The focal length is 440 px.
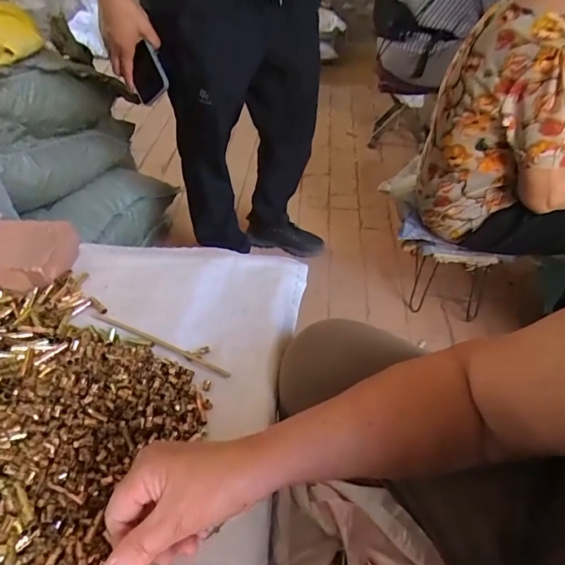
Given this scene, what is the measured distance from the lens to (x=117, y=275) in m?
0.64

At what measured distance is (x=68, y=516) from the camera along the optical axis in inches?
15.79

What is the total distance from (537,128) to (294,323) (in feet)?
2.03

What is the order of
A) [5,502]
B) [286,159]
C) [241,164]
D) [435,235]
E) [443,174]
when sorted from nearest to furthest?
[5,502], [443,174], [435,235], [286,159], [241,164]

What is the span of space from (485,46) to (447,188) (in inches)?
11.39

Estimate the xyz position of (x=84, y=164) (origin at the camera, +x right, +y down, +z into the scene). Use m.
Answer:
(-0.471, -0.280, 1.049)

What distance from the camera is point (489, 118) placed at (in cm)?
87.1

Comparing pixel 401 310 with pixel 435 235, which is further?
pixel 401 310

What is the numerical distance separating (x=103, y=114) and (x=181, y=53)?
353 millimetres

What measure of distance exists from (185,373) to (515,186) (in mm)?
798

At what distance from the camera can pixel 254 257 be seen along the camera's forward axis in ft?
2.22

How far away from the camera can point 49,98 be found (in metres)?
0.90

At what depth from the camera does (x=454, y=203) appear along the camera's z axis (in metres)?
1.02

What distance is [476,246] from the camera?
1.06 m

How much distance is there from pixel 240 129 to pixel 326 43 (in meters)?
1.27

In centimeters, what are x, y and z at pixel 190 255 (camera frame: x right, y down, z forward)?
(-14.3, -4.1, 68.2)

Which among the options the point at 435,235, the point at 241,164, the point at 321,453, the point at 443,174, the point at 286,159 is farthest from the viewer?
the point at 241,164

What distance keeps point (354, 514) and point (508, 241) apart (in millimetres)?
753

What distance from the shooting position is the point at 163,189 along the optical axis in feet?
4.31

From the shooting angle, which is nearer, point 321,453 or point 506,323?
point 321,453

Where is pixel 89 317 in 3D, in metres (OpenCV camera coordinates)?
(-0.256, 0.047, 0.585)

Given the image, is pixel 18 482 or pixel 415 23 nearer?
pixel 18 482

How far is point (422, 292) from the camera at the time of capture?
50.10 inches
